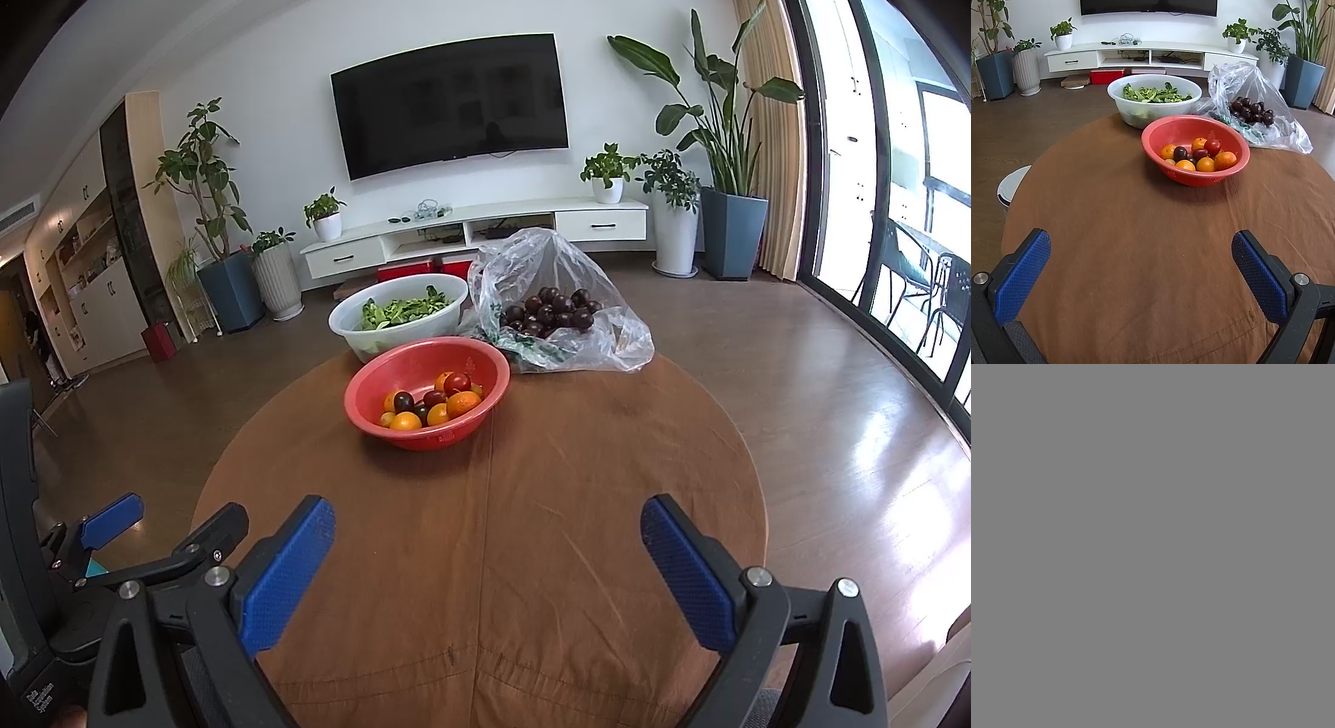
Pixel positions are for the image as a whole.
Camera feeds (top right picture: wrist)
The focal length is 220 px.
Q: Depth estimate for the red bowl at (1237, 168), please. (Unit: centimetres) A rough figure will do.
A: The camera is 33 centimetres from the red bowl at (1237, 168).
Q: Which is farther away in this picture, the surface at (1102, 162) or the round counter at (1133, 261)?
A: My answer is the surface at (1102, 162).
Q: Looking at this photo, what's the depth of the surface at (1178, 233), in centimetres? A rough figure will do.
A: Depth: 31 centimetres.
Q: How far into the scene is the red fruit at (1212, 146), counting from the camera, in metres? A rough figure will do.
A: It's 0.40 metres away.
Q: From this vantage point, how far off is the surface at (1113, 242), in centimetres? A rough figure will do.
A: I'd say 30 centimetres.
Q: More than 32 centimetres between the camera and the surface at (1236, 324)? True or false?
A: False
